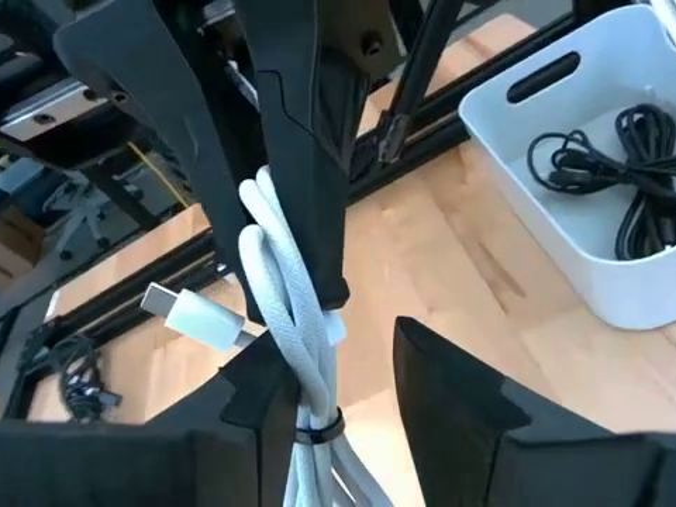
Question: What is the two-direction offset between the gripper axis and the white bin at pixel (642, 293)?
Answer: 160 mm to the right; 39 mm down.

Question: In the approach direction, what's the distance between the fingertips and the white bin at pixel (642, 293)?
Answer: 113 mm.

